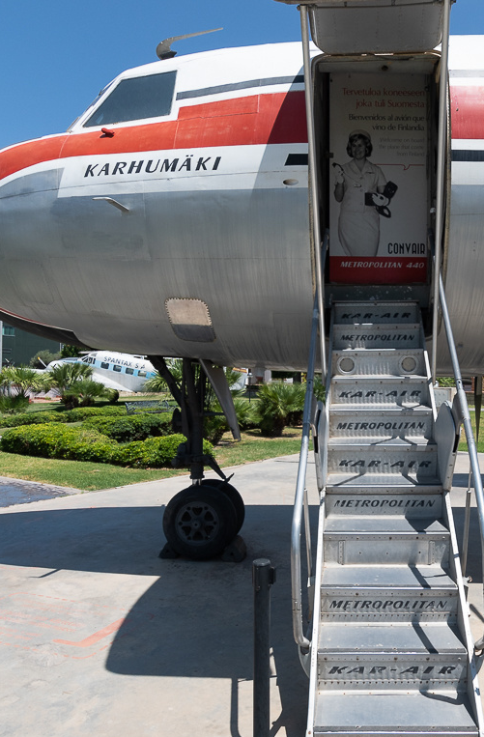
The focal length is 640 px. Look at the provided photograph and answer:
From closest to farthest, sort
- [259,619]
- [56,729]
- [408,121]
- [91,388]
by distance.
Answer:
[259,619] < [56,729] < [408,121] < [91,388]

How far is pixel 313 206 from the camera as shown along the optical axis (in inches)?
210

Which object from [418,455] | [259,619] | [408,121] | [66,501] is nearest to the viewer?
[259,619]

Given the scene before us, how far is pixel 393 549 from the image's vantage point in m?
4.53

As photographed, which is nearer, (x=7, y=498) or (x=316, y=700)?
(x=316, y=700)

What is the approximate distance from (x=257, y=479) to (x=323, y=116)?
9021mm

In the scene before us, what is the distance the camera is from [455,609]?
4124 mm

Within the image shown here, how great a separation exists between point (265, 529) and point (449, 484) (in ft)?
15.7

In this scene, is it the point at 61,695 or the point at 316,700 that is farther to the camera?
the point at 61,695

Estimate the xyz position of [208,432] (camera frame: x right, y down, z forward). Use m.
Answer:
(-1.05, 2.01, 20.25)

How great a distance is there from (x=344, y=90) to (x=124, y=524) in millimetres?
6632

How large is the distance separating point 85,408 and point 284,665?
2493 cm

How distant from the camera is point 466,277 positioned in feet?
18.9

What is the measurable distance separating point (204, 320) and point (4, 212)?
7.91 feet

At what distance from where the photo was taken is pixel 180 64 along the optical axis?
678cm

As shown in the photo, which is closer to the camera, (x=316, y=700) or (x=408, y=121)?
(x=316, y=700)

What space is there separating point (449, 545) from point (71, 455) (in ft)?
48.0

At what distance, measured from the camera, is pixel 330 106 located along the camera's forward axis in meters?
6.42

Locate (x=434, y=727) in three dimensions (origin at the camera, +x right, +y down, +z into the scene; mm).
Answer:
(1081, 2018, 3505)

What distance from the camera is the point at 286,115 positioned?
591 centimetres

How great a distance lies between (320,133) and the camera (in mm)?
6194

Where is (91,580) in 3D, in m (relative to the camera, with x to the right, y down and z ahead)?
(-1.64, 2.31, 7.06)

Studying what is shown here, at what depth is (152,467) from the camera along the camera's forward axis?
53.4ft
